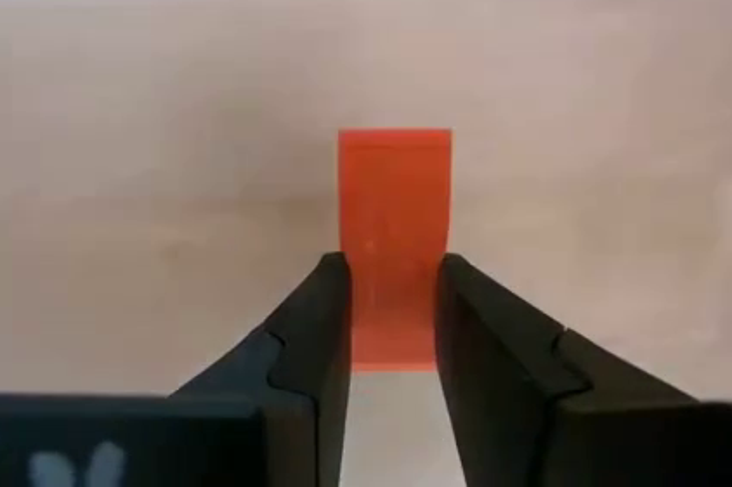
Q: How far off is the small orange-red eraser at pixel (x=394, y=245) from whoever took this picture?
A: 9.9 cm
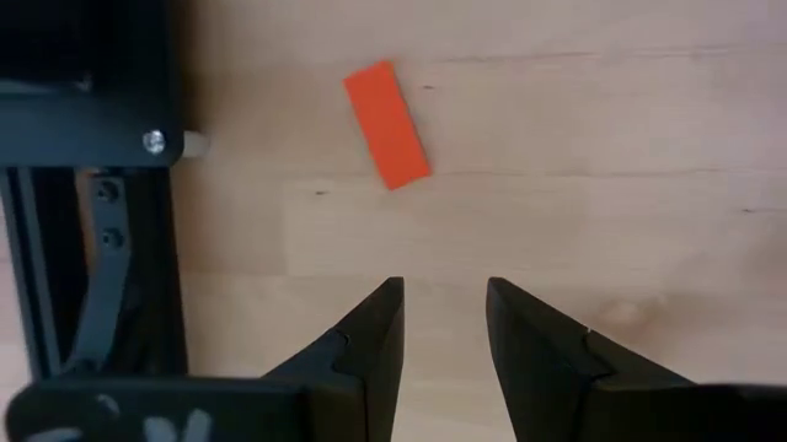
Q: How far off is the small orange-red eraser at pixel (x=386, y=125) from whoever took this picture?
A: 17.0 cm
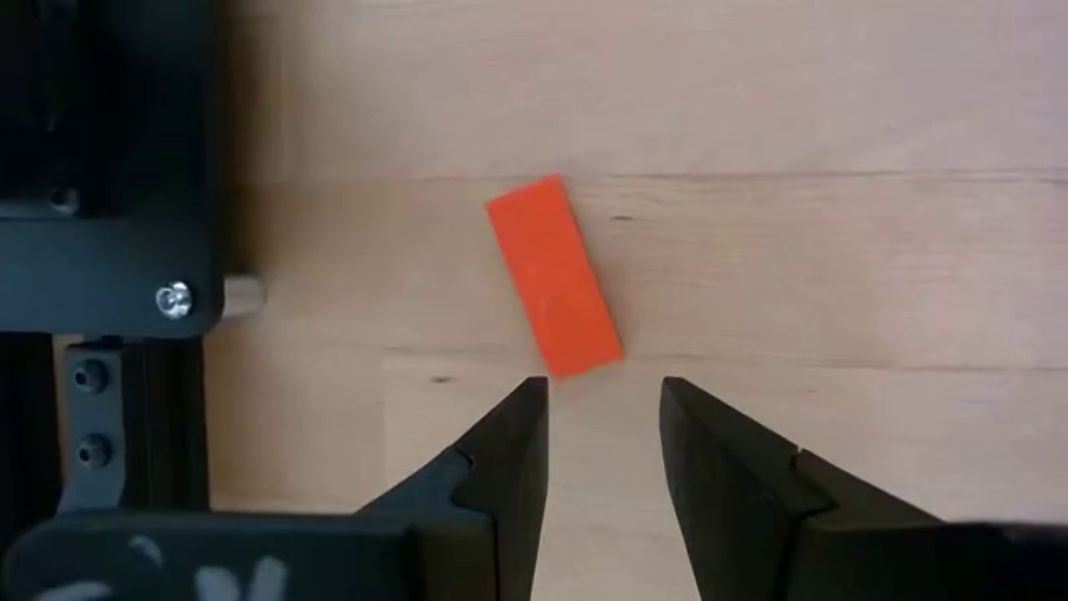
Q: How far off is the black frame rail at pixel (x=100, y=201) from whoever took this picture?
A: 13.5 cm
